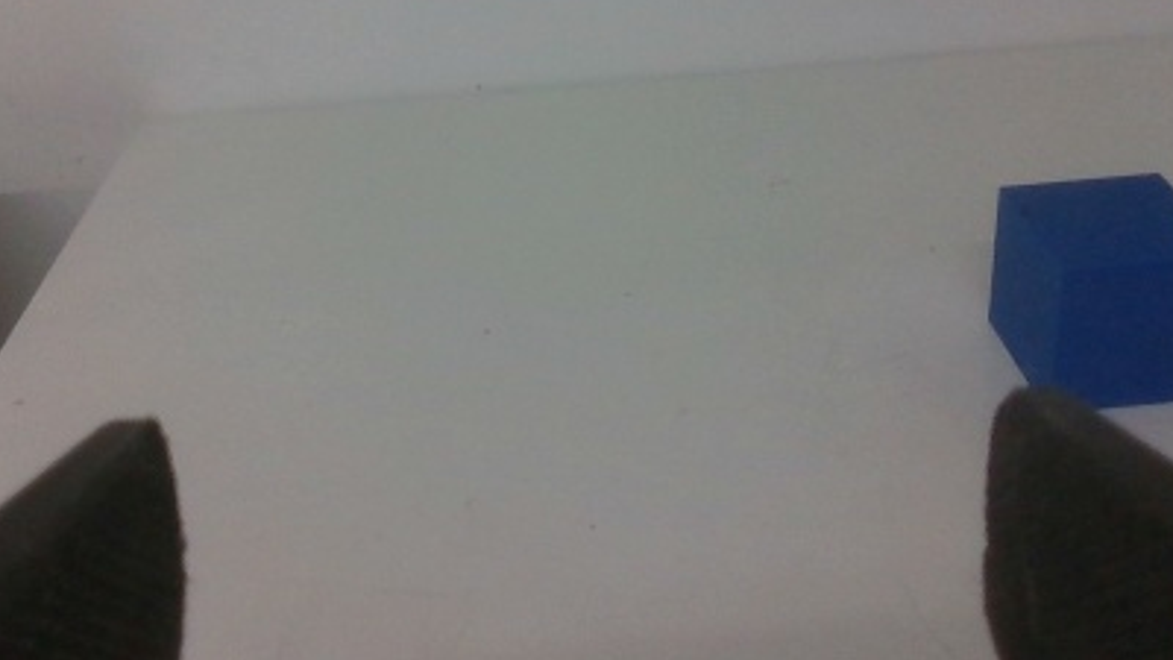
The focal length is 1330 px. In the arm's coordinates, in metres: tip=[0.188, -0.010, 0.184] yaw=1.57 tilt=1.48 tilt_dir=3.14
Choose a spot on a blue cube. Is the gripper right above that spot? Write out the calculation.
Blue cube: at (1115, 286)
Where the gripper would land: below the image
Error right in the image ≈ 0.149 m
Error up in the image ≈ 0.227 m
Image right, in the arm's axes = (cos(yaw), sin(yaw)) = (cos(1.57), sin(1.57)) = (0.001, 1.000)
Image up, in the arm's axes = (-sin(yaw), cos(yaw)) = (-1.000, 0.001)
Move = error right × image right + error up × image up = 0.149 × (0.001, 1.000) + 0.227 × (-1.000, 0.001) = (-0.227, 0.149) m
Goal = tip + move = (0.188, -0.010) + (-0.227, 0.149) = (-0.039, 0.139) m
Distance to move = √((-0.227)² + 0.149²) = 0.272 m
Lined up (within 0.02 m)? 0.272 ≥ 0.02, so no
